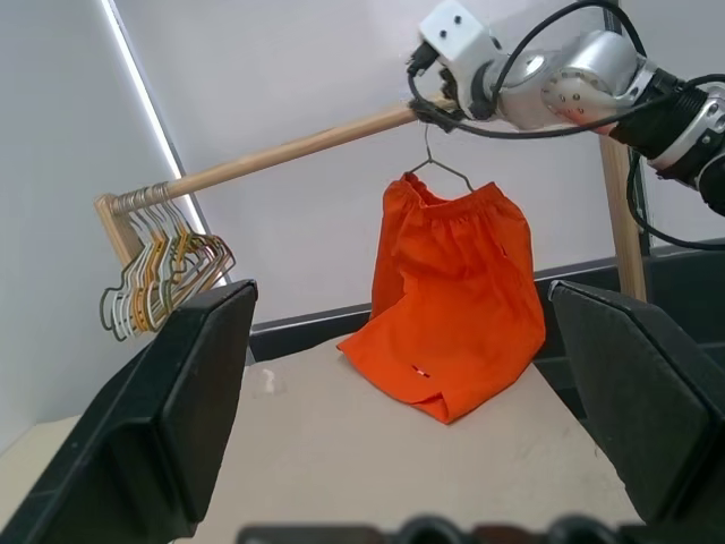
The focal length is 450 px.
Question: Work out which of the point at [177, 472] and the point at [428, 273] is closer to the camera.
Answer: The point at [177, 472]

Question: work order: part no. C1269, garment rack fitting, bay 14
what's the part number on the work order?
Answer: C1269

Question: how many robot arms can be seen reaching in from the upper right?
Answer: just one

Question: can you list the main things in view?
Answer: orange shorts, clothes hangers, a wooden rack, a robot arm, a pale table and dark gripper jaws

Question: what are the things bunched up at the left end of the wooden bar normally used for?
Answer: they're used for hanging up clothes.

